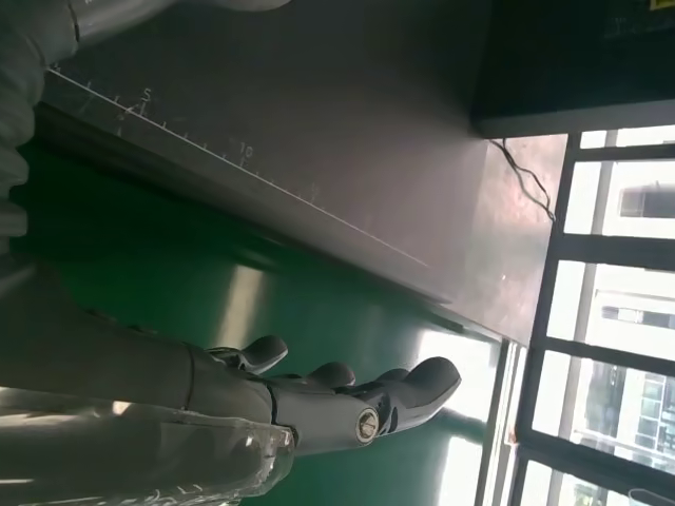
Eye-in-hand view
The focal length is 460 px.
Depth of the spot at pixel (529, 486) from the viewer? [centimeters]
approx. 235.5 cm
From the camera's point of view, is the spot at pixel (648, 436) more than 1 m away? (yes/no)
yes
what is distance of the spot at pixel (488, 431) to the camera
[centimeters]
approx. 67.4 cm
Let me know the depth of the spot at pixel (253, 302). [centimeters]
approx. 28.4 cm
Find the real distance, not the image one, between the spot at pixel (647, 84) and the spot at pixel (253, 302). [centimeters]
approx. 28.4 cm
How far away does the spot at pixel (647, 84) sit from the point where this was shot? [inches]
approx. 11.3 in
